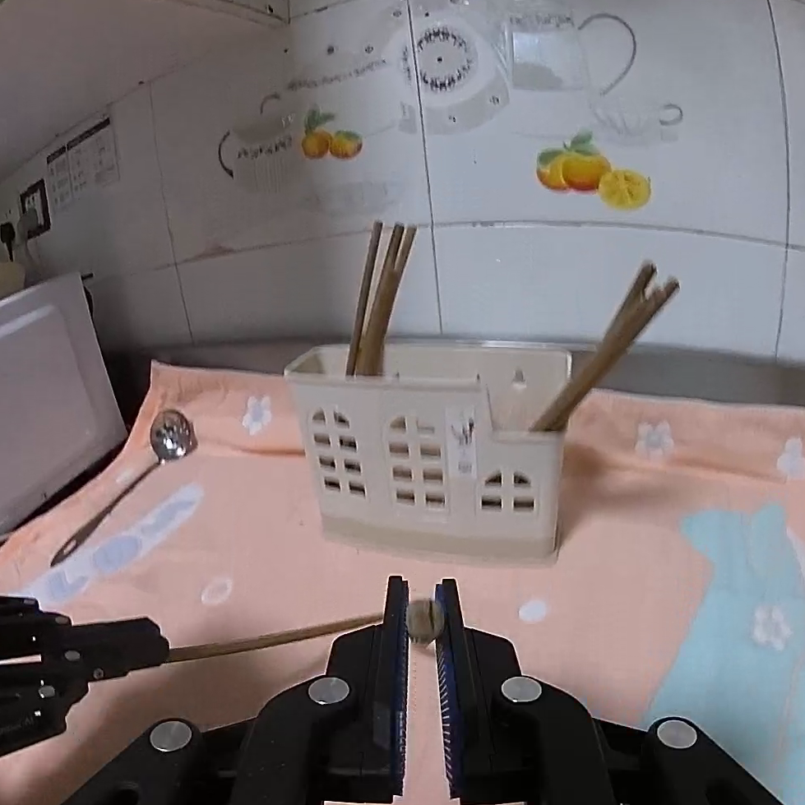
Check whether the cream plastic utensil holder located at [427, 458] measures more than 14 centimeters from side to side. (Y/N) Y
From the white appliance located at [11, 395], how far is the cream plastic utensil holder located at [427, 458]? Approximately 47.6 centimeters.
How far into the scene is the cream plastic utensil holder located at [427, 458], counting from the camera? I'd estimate 33.8 centimeters.
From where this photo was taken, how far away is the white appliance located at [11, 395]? The white appliance located at [11, 395] sits about 43.2 centimeters away.
